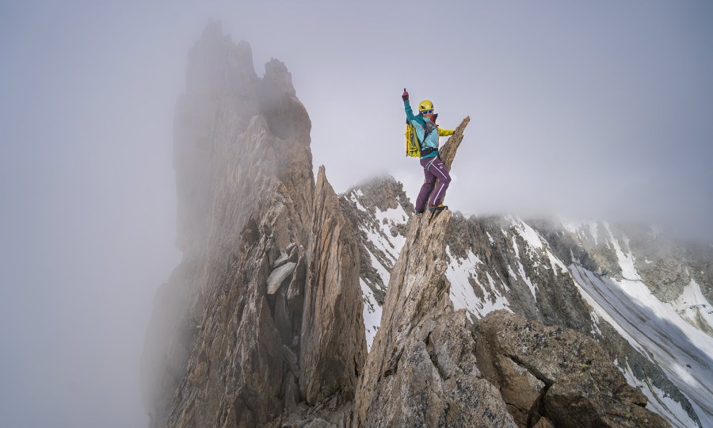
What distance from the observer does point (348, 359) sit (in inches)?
719

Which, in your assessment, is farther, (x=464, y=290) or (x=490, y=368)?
(x=464, y=290)

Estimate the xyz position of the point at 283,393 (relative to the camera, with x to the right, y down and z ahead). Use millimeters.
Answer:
(-4897, 11991, 19297)

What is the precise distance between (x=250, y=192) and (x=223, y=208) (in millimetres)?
9048

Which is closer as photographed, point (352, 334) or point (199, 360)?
point (352, 334)

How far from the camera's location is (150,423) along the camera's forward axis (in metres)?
42.2

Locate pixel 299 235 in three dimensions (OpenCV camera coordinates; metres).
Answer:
(-5.62, 2.13, 28.27)

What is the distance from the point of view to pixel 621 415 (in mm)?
5691

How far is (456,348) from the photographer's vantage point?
25.9 ft

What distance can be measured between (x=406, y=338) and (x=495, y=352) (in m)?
2.75

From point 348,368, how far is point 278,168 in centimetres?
2421

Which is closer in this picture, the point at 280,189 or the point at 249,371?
the point at 249,371

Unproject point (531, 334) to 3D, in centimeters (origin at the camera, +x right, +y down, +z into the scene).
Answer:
(468, 320, 770)

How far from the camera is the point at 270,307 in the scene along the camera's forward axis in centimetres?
2108

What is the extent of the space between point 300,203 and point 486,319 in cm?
2610

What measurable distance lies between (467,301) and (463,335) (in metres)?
71.2

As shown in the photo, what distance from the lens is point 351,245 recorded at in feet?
69.9

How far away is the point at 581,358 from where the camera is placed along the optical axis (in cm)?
684

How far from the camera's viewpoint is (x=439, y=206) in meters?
11.1

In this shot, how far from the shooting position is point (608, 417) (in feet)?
19.0

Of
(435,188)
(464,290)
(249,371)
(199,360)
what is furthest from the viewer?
(464,290)

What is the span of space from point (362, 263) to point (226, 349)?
26.7 m

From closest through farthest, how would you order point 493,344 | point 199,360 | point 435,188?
1. point 493,344
2. point 435,188
3. point 199,360
